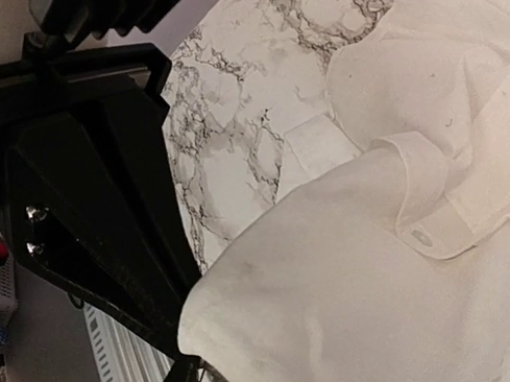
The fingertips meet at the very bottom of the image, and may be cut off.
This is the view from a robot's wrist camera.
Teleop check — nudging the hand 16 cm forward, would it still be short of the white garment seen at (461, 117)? No
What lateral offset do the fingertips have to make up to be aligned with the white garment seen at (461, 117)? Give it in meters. 0.144 m right
